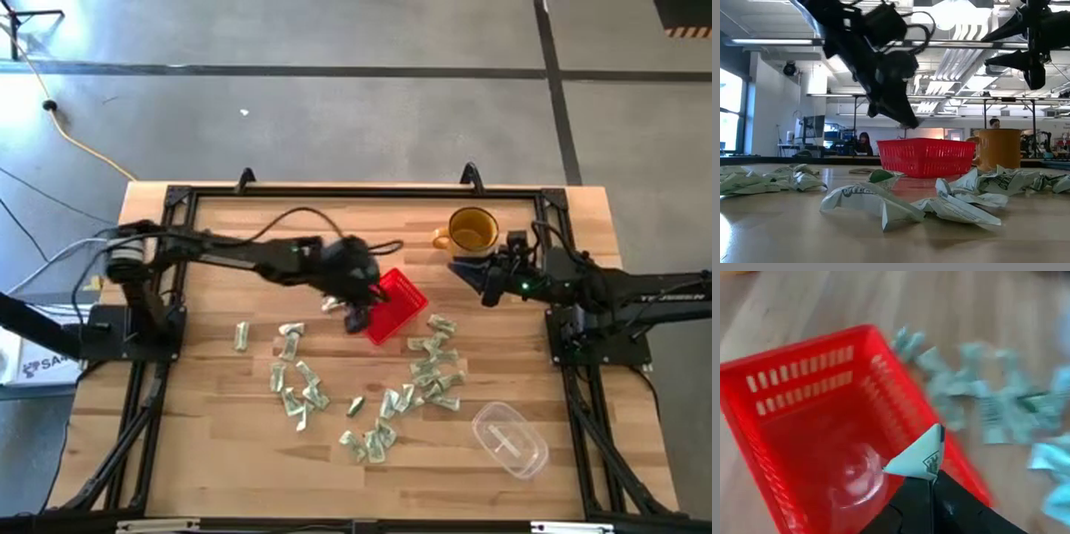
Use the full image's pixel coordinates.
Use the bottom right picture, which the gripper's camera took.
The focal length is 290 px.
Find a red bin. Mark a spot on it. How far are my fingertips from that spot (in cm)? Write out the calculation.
Where the fingertips would meet: at (932, 485), depth ≈ 11.0 cm
Red bin: at (797, 397), depth ≈ 21.3 cm
Ahead = object depth - fingertip depth = 21.3 - 11.0 = 10.3 cm
Right of the fingertips ≈ -9.0 cm
Down from the fingertips ≈ -4.6 cm
Total distance = √(ahead² + right² + down²) = √(10.3² + (-9.0)² + (-4.6)²) = 14.4 cm
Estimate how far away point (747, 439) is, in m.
0.15
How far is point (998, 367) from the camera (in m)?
0.31
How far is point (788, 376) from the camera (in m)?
0.20
